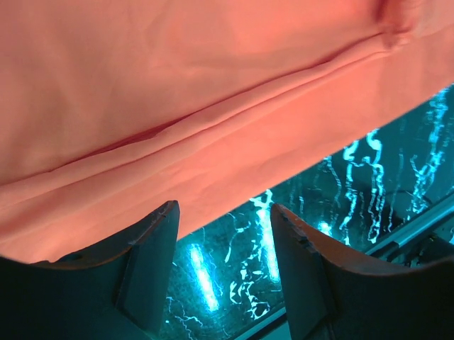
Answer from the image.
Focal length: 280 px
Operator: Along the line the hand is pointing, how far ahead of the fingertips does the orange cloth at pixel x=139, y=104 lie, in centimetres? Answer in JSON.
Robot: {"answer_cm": 7.7}
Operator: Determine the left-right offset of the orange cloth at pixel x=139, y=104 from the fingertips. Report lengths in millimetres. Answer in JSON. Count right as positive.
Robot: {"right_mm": -60}
